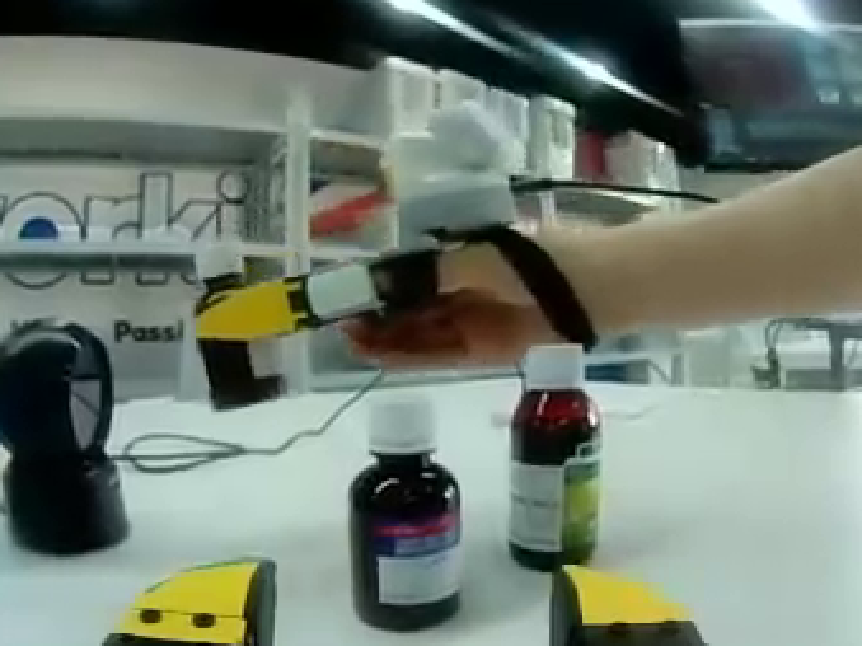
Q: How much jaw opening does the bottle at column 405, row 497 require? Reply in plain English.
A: About 0.043 m across.
